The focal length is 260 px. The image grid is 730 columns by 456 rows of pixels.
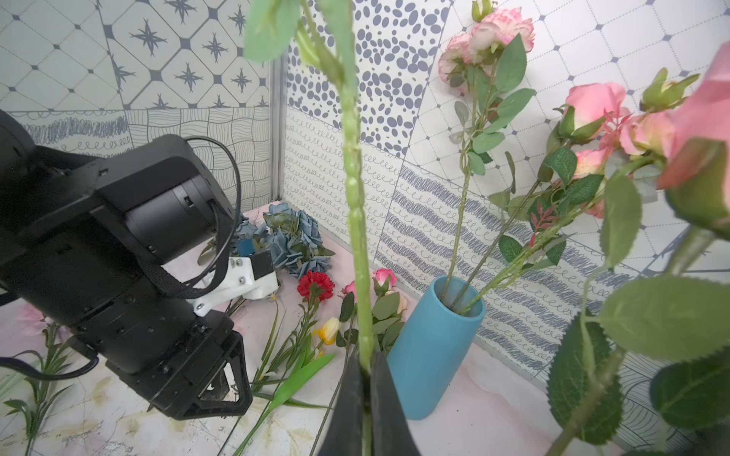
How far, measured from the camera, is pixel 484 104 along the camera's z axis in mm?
323

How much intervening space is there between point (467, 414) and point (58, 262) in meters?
0.524

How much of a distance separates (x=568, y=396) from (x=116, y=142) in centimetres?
69.1

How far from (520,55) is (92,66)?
0.623 meters

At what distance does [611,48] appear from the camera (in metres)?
0.327

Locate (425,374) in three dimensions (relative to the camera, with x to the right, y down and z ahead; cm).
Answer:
(8.5, 18.6, 33.6)

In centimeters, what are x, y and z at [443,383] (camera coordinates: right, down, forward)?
(11.3, 20.5, 34.9)

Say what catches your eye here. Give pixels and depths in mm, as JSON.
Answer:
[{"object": "blue vase", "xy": [430, 355], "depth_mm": 322}]

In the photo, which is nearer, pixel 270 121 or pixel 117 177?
pixel 117 177

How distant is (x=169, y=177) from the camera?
161 millimetres

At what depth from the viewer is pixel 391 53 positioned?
49.4cm

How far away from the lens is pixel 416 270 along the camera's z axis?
61.5 cm

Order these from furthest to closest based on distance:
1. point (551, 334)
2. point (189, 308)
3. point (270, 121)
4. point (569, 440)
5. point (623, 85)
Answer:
point (270, 121) > point (551, 334) > point (623, 85) > point (189, 308) > point (569, 440)

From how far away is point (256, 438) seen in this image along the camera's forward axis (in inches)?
13.38

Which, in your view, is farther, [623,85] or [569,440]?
[623,85]

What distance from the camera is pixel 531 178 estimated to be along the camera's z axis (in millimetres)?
422

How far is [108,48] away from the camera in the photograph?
414 mm

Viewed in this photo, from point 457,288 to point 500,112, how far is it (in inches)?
8.38
